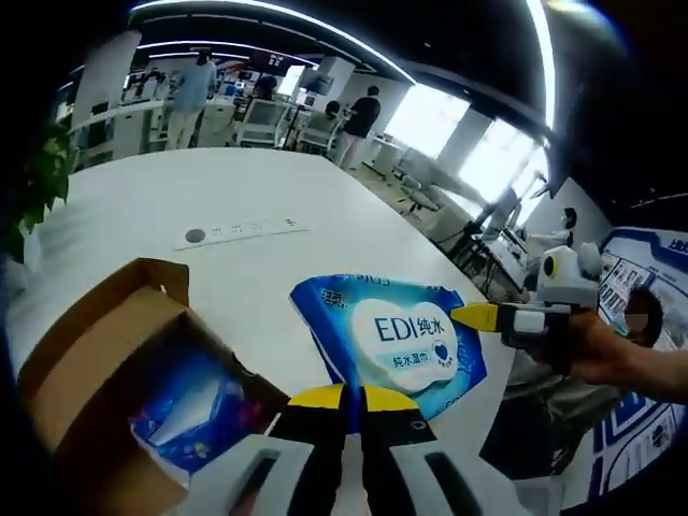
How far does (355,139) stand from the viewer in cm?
285.0

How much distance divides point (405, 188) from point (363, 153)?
1.32m

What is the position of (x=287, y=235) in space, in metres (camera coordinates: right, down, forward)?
(-0.140, -0.090, 0.452)

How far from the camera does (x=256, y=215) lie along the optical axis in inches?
18.06

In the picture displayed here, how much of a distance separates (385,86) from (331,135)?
9.059 feet

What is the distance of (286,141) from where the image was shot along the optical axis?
296.2 cm

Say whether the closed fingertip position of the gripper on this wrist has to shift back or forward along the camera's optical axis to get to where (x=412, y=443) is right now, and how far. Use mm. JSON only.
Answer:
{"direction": "back", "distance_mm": 65}

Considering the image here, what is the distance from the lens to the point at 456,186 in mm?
3536

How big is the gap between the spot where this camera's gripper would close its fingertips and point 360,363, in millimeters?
11

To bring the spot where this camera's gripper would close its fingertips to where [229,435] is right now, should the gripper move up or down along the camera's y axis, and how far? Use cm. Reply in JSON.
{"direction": "down", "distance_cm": 9.4}

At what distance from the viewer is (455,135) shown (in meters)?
3.35

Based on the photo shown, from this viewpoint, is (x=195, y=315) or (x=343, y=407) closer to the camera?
(x=343, y=407)

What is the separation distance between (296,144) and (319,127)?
43.1 cm

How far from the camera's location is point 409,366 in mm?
132

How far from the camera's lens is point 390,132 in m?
4.04

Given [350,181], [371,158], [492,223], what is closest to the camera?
[492,223]

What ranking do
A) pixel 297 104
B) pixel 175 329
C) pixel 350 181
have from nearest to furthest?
pixel 175 329, pixel 350 181, pixel 297 104

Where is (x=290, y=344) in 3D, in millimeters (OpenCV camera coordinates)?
(-87, 88, 290)

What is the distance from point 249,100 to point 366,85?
3631 millimetres

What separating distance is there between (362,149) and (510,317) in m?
3.74

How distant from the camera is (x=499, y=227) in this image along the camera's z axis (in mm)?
816

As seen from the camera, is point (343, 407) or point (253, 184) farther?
point (253, 184)

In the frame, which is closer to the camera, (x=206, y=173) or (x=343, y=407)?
(x=343, y=407)

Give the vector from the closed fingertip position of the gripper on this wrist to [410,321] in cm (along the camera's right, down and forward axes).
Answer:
(4.2, -2.0, 3.2)

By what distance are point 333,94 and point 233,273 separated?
564.2 cm

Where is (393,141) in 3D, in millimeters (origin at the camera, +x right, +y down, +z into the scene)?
(788, -2767, 3889)

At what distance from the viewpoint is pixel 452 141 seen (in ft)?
11.24
